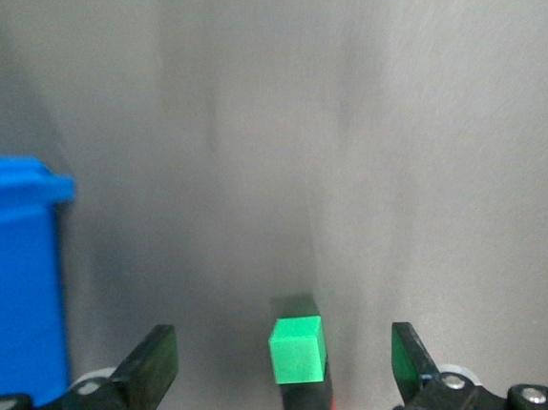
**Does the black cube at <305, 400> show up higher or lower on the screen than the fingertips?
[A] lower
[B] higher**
[A]

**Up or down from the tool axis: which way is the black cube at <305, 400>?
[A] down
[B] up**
[A]

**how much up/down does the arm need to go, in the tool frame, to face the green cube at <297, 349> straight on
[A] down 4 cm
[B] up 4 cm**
[A]

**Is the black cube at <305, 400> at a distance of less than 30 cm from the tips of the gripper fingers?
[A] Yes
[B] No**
[A]

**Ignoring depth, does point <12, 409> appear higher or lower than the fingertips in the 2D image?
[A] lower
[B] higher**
[A]

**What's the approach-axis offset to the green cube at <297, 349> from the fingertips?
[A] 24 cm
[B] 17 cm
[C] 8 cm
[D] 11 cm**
[C]

